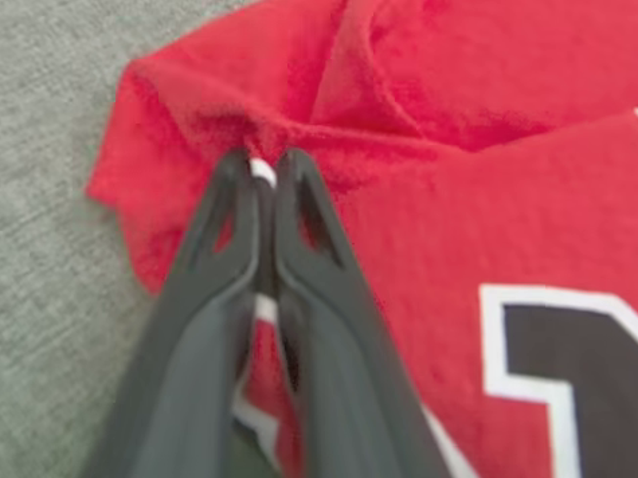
estimated depth of the garment located at x=594, y=77 (centimeters) = 11.2
closer: pixel x=626, y=286 or pixel x=625, y=32 = pixel x=626, y=286
lens-to-pixel x=431, y=281 distance (centimeters) = 9.3
